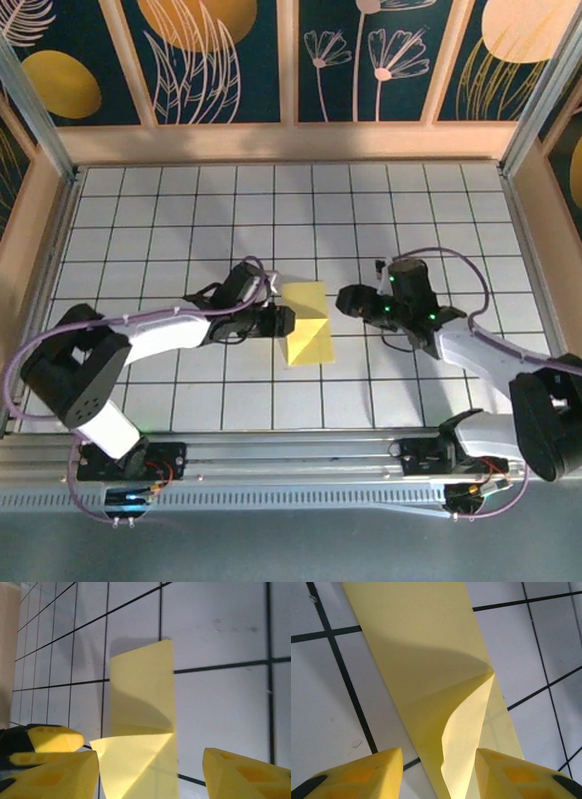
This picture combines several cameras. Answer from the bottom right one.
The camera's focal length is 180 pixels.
<question>how much further does the gripper need to advance to be level with the paper seen at (x=418, y=650)
Tell me briefly.</question>
<answer>Something like 0.066m.</answer>
<question>If the gripper were to line up with the paper seen at (x=418, y=650), would it shift left or right? Tell me briefly.</question>
<answer>Left, that's it.</answer>
<question>in gripper frame, up/down to the paper seen at (x=418, y=650)? Tell me briefly.</question>
<answer>I'd say 0.040m up.</answer>
